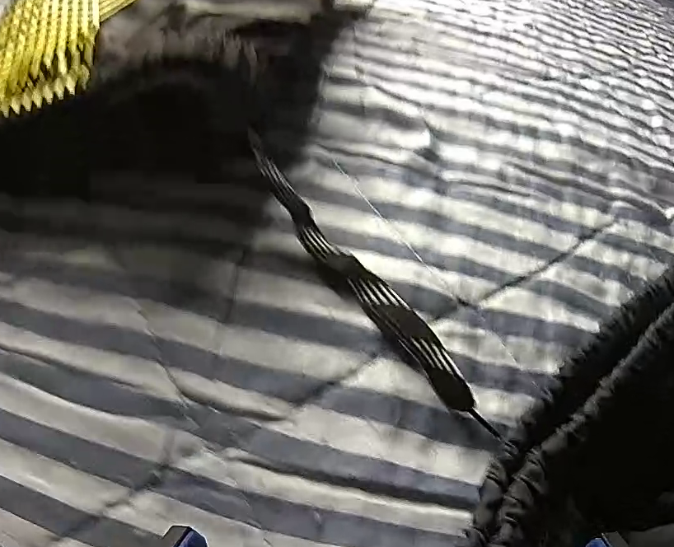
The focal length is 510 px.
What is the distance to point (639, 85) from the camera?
350 mm

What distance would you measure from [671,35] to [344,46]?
0.41 meters

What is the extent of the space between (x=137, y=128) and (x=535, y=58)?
0.941 feet

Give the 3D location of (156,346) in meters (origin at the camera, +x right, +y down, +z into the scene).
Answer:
(-0.072, 0.026, 0.192)

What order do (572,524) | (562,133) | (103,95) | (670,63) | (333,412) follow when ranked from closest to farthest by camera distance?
(572,524) → (333,412) → (103,95) → (562,133) → (670,63)

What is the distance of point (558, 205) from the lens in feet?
0.81

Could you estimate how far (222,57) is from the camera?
0.709 ft

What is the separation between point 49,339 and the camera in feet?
0.64

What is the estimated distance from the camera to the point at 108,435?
17.0cm

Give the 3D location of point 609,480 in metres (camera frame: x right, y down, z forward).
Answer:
(0.087, 0.064, 0.136)

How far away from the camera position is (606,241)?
23.4 centimetres

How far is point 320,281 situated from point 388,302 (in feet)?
0.10

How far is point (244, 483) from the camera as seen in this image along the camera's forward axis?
0.529 ft

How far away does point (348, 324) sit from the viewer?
7.83 inches

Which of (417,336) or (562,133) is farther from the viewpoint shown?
(562,133)

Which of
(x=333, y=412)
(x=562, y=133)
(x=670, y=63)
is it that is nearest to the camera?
(x=333, y=412)

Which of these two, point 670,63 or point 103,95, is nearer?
point 103,95

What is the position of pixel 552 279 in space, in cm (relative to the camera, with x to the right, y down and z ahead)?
(9.7, 0.0, 21.7)

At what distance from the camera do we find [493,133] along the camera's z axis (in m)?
0.28

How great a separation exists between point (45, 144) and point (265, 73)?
122 millimetres

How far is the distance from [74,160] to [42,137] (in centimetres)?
2.4

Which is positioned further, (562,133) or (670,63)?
(670,63)

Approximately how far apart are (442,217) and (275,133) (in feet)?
0.34
